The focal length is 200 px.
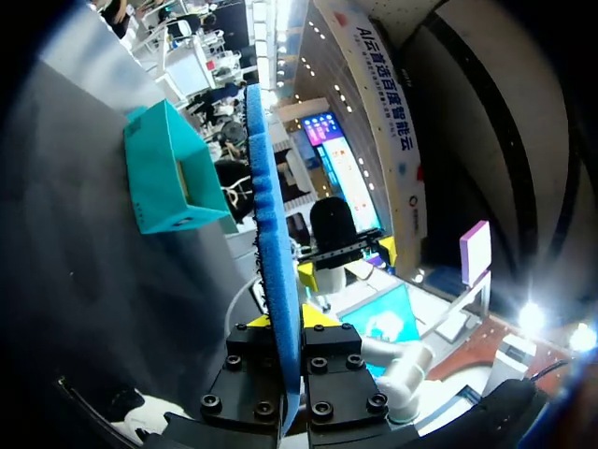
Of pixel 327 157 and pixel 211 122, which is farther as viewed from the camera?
pixel 327 157

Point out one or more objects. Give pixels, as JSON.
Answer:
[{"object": "insole", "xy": [277, 263]}]

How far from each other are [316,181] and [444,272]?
190.85 inches

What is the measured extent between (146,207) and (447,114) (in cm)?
526.4

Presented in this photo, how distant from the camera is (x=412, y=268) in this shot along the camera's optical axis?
5.470 meters

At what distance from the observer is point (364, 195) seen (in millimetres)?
6521

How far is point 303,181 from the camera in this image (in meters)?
6.503

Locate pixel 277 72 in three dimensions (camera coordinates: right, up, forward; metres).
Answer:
(-0.707, 5.680, 5.505)

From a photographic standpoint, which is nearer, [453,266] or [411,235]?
[453,266]

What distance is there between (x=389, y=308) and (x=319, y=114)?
6855 mm

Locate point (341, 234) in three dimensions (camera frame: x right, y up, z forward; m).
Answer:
(0.068, -0.008, 0.302)

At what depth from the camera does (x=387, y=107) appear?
4381mm

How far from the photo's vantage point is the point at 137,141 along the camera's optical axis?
1.049 feet

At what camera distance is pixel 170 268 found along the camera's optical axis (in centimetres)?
41.5

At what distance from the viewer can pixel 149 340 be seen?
0.234m

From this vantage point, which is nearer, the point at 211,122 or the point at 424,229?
the point at 211,122

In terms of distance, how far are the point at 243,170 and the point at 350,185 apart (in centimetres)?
541.9

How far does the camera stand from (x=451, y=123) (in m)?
2.981
